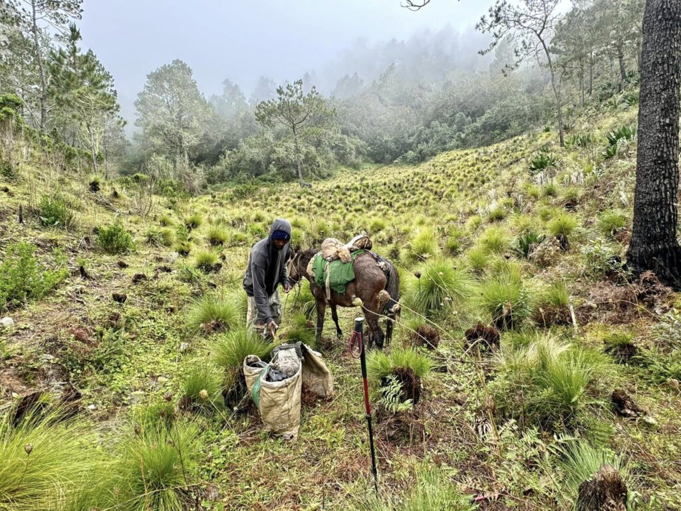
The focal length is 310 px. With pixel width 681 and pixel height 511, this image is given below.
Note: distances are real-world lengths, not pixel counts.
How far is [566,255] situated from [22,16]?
26364mm

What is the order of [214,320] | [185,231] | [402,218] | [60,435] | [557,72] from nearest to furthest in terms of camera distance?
1. [60,435]
2. [214,320]
3. [185,231]
4. [402,218]
5. [557,72]

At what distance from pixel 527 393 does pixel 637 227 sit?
3.08 meters

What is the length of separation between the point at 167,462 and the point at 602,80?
46184 mm

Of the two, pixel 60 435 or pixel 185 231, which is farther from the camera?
pixel 185 231

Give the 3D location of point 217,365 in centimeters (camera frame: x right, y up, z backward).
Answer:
(-136, -122, -341)

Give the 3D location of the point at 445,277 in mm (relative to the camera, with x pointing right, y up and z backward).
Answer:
(1666, -352, -4875)

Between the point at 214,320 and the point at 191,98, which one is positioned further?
the point at 191,98

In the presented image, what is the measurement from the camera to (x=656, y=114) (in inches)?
150

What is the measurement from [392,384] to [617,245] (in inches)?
184

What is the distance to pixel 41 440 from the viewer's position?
200 cm

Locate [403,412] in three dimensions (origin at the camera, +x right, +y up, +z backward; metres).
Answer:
(0.58, -1.44, -2.83)

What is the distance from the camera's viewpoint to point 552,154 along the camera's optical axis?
1361cm

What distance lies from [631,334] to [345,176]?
32161 mm

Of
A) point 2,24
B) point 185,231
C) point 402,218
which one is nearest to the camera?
point 185,231

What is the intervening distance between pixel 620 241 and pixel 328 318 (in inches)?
194

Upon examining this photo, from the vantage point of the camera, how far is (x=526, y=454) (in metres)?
2.12

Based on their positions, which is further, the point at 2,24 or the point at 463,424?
the point at 2,24

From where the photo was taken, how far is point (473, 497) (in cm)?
197

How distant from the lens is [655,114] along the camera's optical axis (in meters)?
3.81

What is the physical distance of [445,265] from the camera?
5137 millimetres

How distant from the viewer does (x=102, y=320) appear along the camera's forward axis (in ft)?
13.6

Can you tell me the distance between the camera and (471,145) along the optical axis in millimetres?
35969
